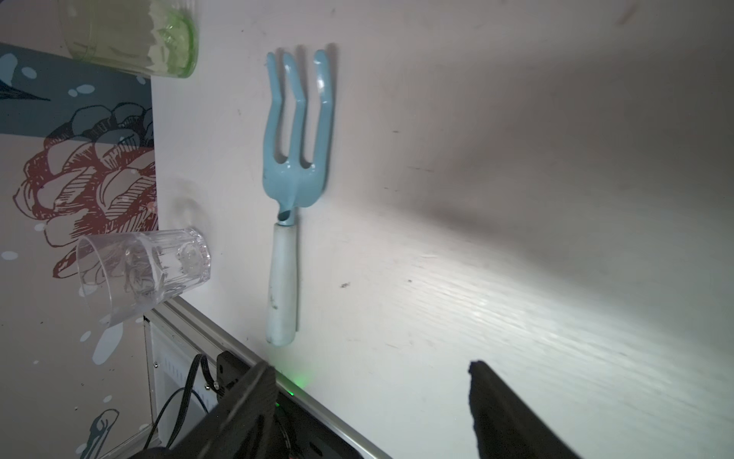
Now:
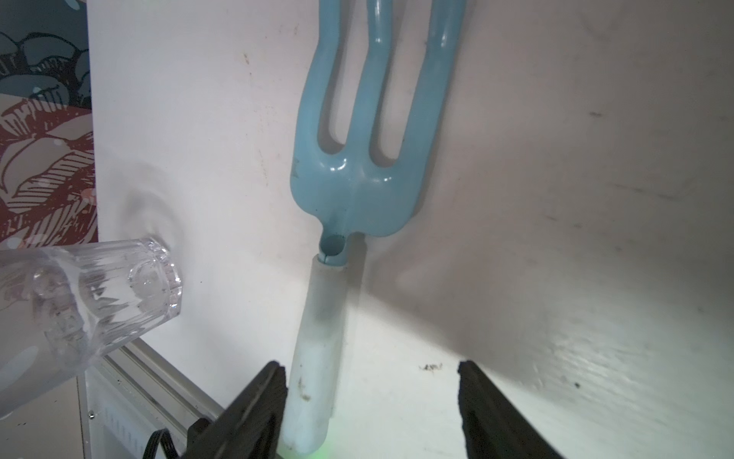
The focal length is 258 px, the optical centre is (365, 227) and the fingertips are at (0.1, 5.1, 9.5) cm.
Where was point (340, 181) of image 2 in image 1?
[286, 178]
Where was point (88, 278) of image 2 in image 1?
[156, 251]
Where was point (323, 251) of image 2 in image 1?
[279, 219]
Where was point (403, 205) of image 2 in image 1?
[317, 188]
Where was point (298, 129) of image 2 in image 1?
[264, 150]
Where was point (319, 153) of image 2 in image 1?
[275, 163]
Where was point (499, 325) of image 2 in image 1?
[372, 252]
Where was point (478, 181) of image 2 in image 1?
[352, 171]
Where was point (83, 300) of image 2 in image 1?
[153, 264]
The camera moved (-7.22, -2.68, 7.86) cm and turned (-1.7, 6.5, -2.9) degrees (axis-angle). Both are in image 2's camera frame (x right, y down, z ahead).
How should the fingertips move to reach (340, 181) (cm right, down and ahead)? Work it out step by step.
Match in image 1: (286, 178)
Lens distortion: small
Without the rotation = (286, 178) rotated by (1.7, -6.5, 2.9) degrees = (255, 163)
Disparity in x = 255 - 340 = -85 px
Pixels from centre = 255 - 365 = -110 px
Depth = (focal length * move right - pixels from centre * move ahead) / disparity = (258 * (-7.22) - (-110) * 7.86) / (-85) = (-1862.76 - (-864.6)) / (-85) = -998.16 / (-85) = 11.7 cm
Right of the camera = (x - centre x) * depth / focal length = (340 - 365) * 11.7 / 258 = -1.1 cm
Down from the camera = (y - centre y) * depth / focal length = (181 - 227) * 11.7 / 258 = -2.1 cm
Offset = (right, down, depth) - fingertips = (-1.1, -2.1, 11.7) - (0.1, 5.1, 9.5) = (-1.2, -7.2, 2.2) cm
Would the fingertips close on that exact spot? no
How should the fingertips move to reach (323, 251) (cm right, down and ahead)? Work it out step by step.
Match in image 1: (279, 219)
Lens distortion: small
Without the rotation = (279, 219) rotated by (1.7, -6.5, 2.9) degrees = (246, 205)
Disparity in x = 246 - 323 = -77 px
Pixels from centre = 246 - 365 = -119 px
Depth = (focal length * move right - pixels from centre * move ahead) / disparity = (258 * (-7.22) - (-119) * 7.86) / (-77) = (-1862.76 - (-935.34)) / (-77) = -927.42 / (-77) = 12.0 cm
Right of the camera = (x - centre x) * depth / focal length = (323 - 365) * 12.0 / 258 = -2.0 cm
Down from the camera = (y - centre y) * depth / focal length = (251 - 227) * 12.0 / 258 = 1.1 cm
Offset = (right, down, depth) - fingertips = (-2.0, 1.1, 12.0) - (0.1, 5.1, 9.5) = (-2.1, -4.0, 2.5) cm
Would the fingertips close on that exact spot? no
